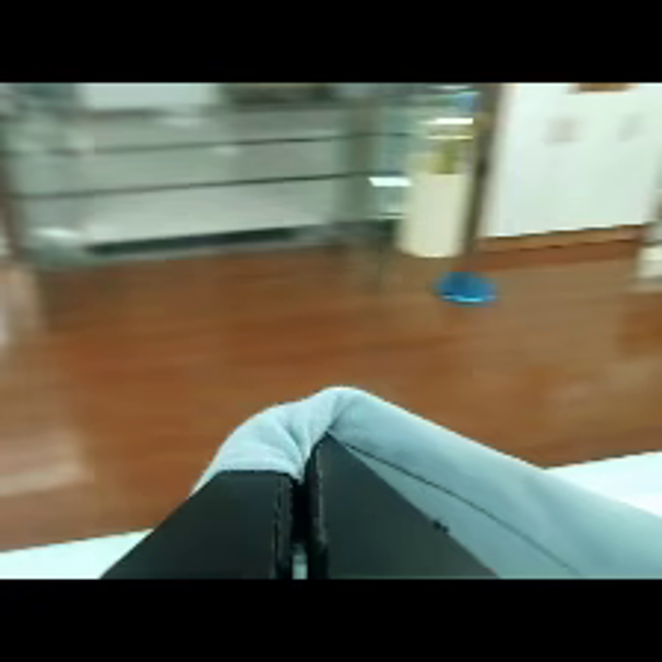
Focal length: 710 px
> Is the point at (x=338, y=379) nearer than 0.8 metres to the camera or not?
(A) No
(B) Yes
A
